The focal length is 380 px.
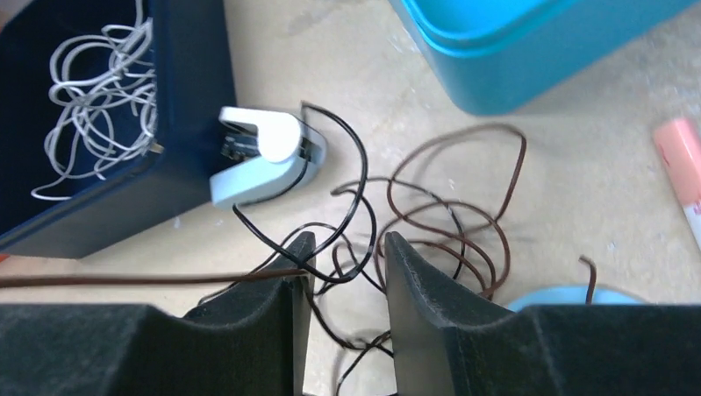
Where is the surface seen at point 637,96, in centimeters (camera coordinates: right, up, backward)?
(11.4, 4.0, -14.9)

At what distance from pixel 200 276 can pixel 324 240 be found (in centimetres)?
8.8

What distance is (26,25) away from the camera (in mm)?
304

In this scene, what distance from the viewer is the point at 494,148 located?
170 millimetres

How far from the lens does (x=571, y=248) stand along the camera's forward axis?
0.148m

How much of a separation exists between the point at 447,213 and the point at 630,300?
0.246 feet

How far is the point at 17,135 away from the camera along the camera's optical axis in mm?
292

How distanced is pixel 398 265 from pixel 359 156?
102mm

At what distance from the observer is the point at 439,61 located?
0.144 m

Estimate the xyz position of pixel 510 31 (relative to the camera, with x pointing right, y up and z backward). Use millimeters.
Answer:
(51, 53, -121)

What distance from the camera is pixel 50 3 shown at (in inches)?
11.56

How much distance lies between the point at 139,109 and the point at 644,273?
32.3 centimetres

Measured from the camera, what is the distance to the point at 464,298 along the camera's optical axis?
0.082 meters

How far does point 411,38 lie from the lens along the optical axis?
201 millimetres

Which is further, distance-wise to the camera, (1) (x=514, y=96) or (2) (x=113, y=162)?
(2) (x=113, y=162)

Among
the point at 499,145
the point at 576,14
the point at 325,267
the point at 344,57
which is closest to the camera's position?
the point at 576,14

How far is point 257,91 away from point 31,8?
0.686 ft

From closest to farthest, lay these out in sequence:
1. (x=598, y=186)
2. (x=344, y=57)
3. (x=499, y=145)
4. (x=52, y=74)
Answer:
(x=598, y=186), (x=499, y=145), (x=344, y=57), (x=52, y=74)

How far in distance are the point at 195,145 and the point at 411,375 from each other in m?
0.169

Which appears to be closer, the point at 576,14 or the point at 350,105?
the point at 576,14

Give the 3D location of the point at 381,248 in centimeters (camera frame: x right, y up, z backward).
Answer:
(1.5, -2.4, -18.3)

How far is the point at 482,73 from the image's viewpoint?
0.139 m
